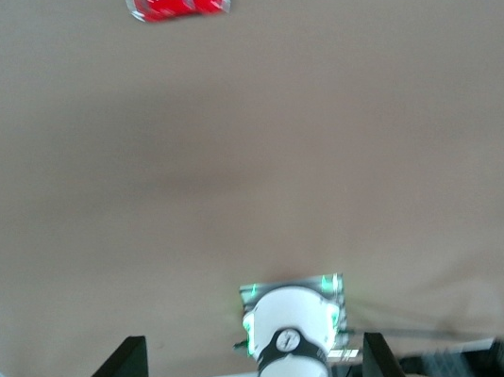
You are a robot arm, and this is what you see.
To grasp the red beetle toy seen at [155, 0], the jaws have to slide left.
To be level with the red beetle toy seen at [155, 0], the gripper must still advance 28.9cm.
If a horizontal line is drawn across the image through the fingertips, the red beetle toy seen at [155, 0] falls above it.
